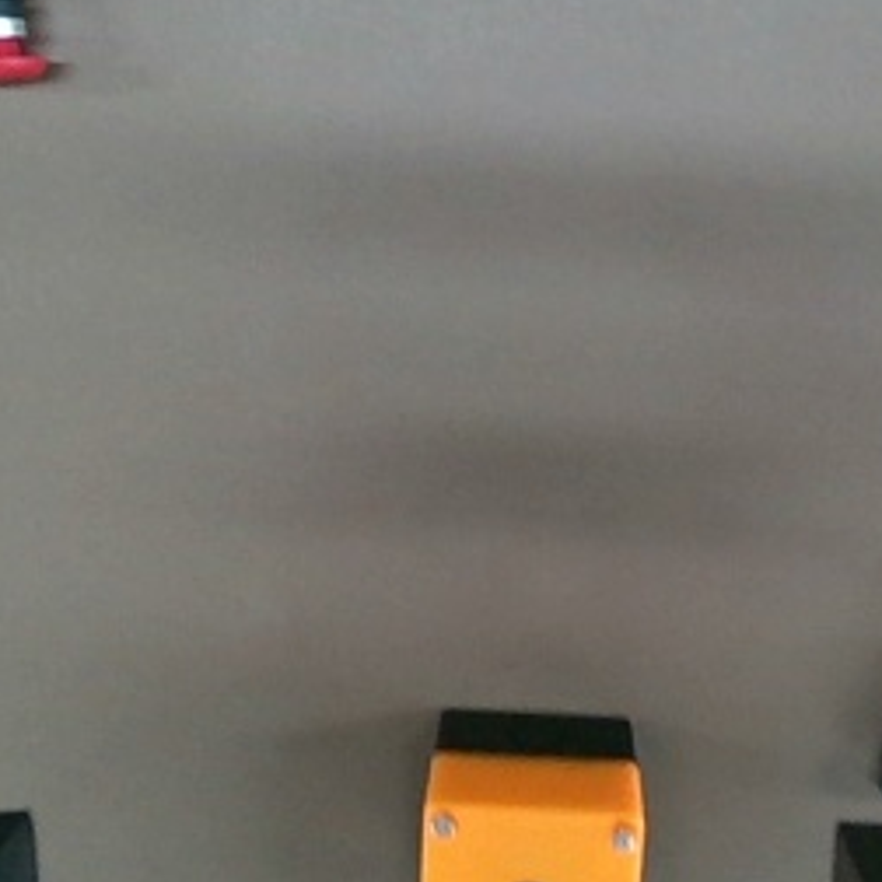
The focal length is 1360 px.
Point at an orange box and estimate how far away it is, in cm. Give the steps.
Position in the image: (533, 831)
Edge pixels: (426, 858), (642, 868)
Size in pixels = √((642 - 426)² + (868 - 858)²) = 216 px
Real size ≈ 7.1 cm
Depth = focal length × real size / size in pixels = 1360 × 7.1 / 216 = 44.7 cm
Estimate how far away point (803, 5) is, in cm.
42.9
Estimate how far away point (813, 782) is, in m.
0.505
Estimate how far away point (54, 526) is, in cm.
47.8
